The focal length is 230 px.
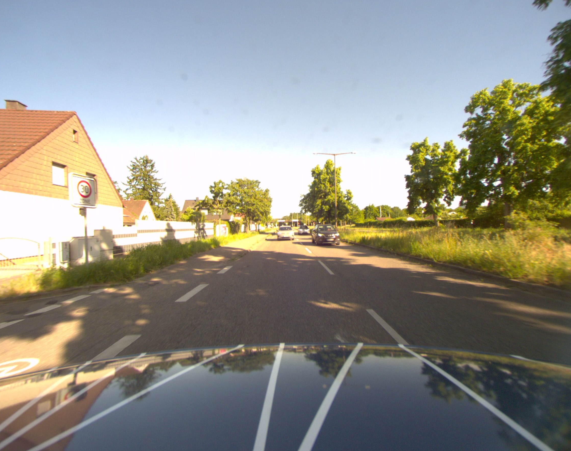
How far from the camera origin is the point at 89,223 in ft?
44.6

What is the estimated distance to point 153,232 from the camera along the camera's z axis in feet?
49.8

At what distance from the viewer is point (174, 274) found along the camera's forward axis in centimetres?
852

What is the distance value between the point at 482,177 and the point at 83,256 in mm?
36645

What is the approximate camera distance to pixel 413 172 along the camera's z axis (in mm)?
37215

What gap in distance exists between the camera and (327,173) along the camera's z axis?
121ft

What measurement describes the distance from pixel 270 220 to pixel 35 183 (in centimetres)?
5887

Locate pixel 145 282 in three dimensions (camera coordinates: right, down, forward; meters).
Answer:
(-4.57, 1.84, 7.44)

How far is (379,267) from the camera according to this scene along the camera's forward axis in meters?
8.90

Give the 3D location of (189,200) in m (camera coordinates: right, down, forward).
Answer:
(-22.89, -6.01, 54.44)

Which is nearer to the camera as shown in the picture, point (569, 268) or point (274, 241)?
point (569, 268)

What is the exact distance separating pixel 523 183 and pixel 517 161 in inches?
136

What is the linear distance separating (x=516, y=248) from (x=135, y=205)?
60.7 m

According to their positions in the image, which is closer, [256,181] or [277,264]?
[277,264]

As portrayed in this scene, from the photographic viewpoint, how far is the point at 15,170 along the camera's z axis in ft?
30.9

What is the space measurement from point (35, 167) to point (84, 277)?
8.03 m

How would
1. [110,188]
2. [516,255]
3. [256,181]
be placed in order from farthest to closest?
1. [256,181]
2. [110,188]
3. [516,255]

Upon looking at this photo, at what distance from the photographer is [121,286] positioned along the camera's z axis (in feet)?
22.2

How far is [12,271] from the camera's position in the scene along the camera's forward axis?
8.38m

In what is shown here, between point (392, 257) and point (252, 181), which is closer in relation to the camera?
point (392, 257)

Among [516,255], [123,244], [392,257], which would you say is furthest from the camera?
[123,244]

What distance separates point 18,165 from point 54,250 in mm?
4379

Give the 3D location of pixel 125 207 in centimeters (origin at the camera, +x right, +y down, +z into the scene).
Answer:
(-1218, -136, 1734)
